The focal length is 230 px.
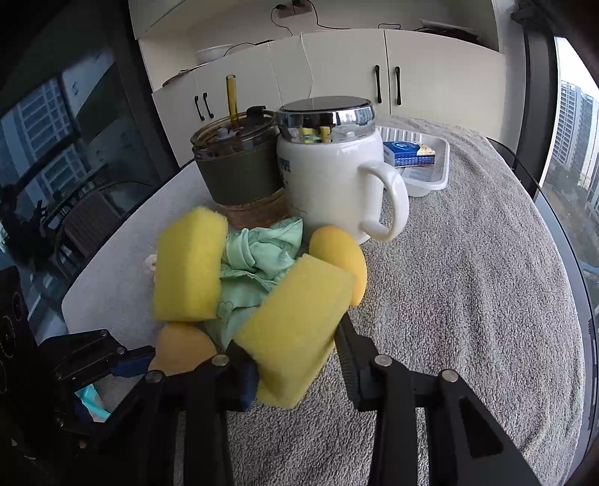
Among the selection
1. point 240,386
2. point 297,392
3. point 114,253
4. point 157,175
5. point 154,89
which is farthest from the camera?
point 157,175

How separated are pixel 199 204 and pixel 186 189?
0.274ft

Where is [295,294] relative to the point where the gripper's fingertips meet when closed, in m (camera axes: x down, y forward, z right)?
(-0.021, -0.027, -0.003)

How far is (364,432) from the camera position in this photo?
4.07 inches

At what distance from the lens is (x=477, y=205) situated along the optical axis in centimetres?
21.6

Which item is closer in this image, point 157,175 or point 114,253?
point 114,253

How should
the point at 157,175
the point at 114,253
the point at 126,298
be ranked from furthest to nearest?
1. the point at 157,175
2. the point at 114,253
3. the point at 126,298

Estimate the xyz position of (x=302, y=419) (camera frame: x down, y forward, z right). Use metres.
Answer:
(0.098, 0.116, 0.002)

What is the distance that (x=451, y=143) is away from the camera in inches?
13.61

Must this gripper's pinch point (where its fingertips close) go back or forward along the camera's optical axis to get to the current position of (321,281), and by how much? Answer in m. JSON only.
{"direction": "back", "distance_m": 0.022}

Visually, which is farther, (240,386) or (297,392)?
(297,392)

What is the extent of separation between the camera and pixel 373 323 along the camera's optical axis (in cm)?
15.1

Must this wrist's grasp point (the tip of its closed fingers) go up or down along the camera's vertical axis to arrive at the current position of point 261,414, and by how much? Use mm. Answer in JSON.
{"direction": "down", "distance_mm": 63}

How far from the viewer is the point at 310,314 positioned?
0.097m

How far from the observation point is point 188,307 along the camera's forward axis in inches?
4.65

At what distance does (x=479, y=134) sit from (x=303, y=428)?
2.315 feet

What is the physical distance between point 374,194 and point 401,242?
0.190 ft

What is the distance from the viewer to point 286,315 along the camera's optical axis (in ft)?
0.315

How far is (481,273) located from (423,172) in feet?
0.593

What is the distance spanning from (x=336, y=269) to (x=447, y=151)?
299 mm

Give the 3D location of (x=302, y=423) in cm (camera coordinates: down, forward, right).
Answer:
(10.0, 11.5, 0.2)

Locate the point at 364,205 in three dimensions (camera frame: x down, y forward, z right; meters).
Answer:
(-0.042, 0.170, 0.050)

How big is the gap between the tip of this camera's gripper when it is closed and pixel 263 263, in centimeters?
4.6

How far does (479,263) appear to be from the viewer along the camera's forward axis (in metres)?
0.164

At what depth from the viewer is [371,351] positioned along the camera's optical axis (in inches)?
3.35

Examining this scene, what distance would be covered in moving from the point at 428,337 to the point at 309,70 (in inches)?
31.59

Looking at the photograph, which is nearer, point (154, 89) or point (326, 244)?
point (326, 244)
